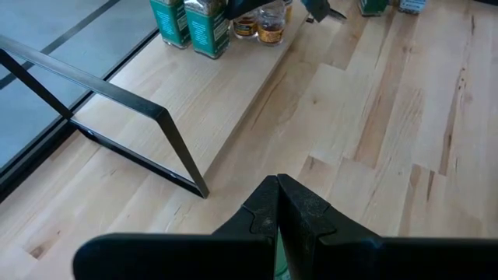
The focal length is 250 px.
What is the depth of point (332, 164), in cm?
33.9
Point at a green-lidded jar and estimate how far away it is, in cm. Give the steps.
Position in the image: (208, 22)
Edges: (189, 31), (228, 25)
Span in the image = √((228 - 189)² + (31 - 25)²) = 39 px
Real span ≈ 5.3 cm
Distance from the camera = focal length · real span / span in the image = 250 · 5.3 / 39 = 34.0 cm
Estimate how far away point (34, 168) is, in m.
0.33
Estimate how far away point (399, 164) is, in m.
0.34
